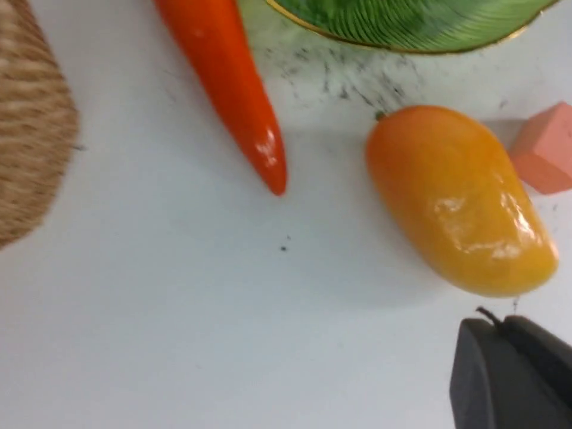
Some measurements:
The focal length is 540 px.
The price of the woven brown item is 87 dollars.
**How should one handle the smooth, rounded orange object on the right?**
Grasp it gently around its sides

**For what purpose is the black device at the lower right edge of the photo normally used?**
Gripping and picking up objects

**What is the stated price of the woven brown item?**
The stated price of the woven brown item is 87 dollars.

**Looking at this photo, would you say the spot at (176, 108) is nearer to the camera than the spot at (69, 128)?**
no

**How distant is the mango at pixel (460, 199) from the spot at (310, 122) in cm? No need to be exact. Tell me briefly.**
Close to 10 centimetres.

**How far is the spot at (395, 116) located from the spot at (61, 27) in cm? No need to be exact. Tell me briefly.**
The distance is about 20 centimetres.

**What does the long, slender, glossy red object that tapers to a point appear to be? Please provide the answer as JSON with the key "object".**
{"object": "red chili pepper"}

